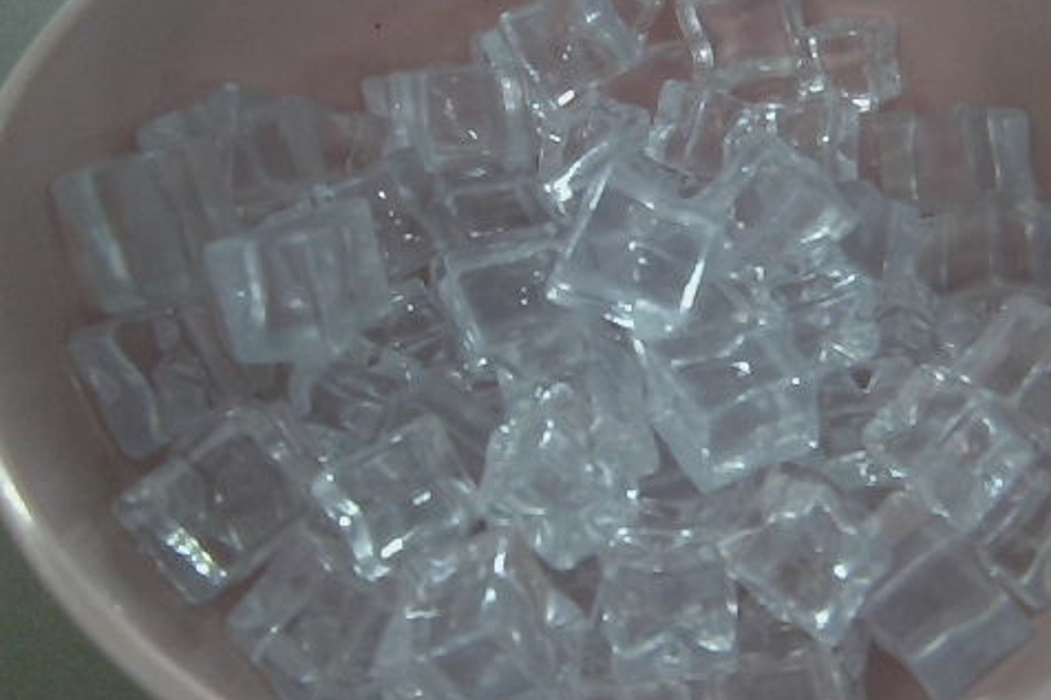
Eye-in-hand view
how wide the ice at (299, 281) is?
Approx. 31 mm
